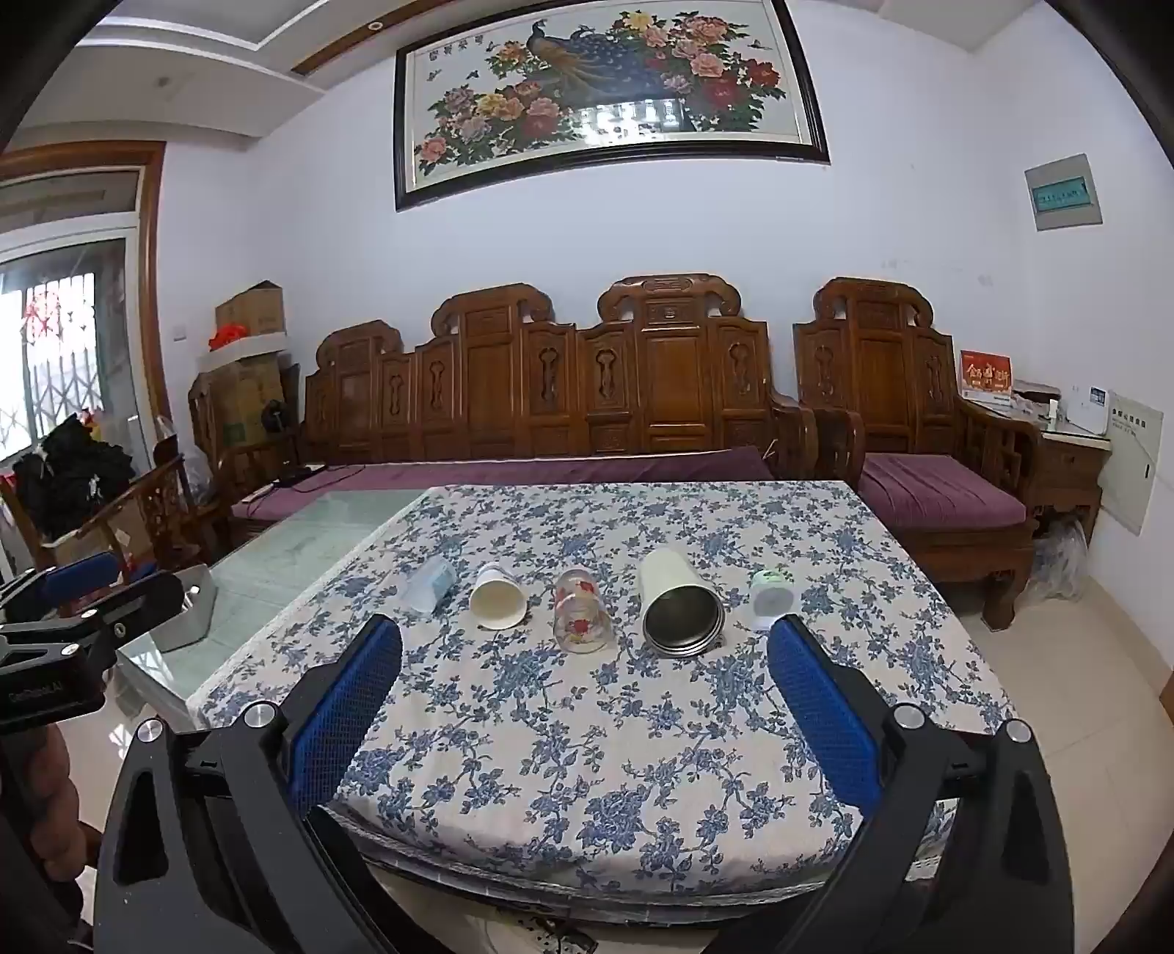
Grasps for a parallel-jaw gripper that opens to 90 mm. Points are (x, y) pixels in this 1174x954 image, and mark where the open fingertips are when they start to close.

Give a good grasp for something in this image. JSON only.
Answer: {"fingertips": [[549, 605], [608, 602]]}

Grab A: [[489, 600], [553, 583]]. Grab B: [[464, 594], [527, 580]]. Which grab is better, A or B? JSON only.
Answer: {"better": "B", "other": "finger_hits_object"}

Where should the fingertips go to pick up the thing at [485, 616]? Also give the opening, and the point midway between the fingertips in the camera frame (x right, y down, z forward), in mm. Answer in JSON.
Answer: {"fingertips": [[467, 595], [526, 583]], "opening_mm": 80, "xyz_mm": [-114, 124, 577]}

